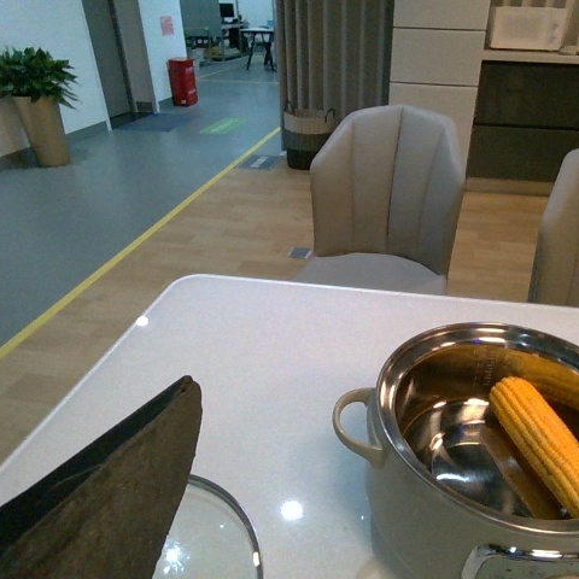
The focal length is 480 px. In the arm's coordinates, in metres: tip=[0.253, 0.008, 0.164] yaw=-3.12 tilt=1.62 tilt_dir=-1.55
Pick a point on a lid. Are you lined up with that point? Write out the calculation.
Lid: pixel (210, 538)
Spot straight below the gripper: below the picture
Offset right in the picture ≈ -0.134 m
Offset up in the picture ≈ 0.214 m
Picture right, in the arm's axes = (cos(yaw), sin(yaw)) = (cos(-3.12), sin(-3.12)) = (-1.000, -0.022)
Picture up, in the arm's axes = (-sin(yaw), cos(yaw)) = (0.022, -1.000)
Move = offset right · picture right + offset up · picture up = -0.134 · (-1.000, -0.022) + 0.214 · (0.022, -1.000) = (0.139, -0.211) m
Target = tip + move = (0.253, 0.008) + (0.139, -0.211) = (0.392, -0.203) m
Distance to move = √(0.139² + (-0.211)²) = 0.253 m
Lined up (within 0.02 m)? 0.253 ≥ 0.02, so no
